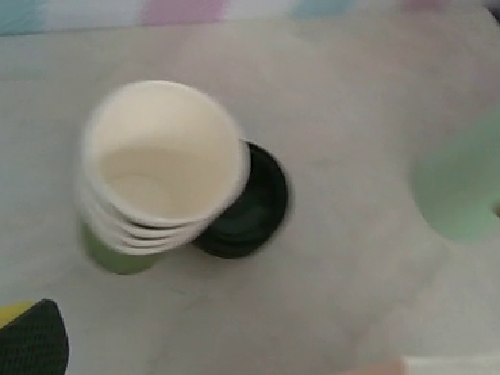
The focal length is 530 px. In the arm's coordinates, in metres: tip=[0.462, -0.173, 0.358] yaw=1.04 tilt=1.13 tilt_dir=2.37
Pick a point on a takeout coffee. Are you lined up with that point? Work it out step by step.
Takeout coffee: pixel (160, 160)
Spot straight below the gripper: below the image
Offset right in the image ≈ -0.003 m
Offset up in the image ≈ 0.171 m
Image right, in the arm's axes = (cos(yaw), sin(yaw)) = (cos(1.04), sin(1.04)) = (0.506, 0.862)
Image up, in the arm's axes = (-sin(yaw), cos(yaw)) = (-0.862, 0.506)
Move = offset right × image right + offset up × image up = -0.003 × (0.506, 0.862) + 0.171 × (-0.862, 0.506) = (-0.149, 0.084) m
New position = tip + move = (0.462, -0.173) + (-0.149, 0.084) = (0.313, -0.089) m
Distance to move = √((-0.149)² + 0.084²) = 0.171 m
Lined up (within 0.02 m)? 0.171 ≥ 0.02, so no
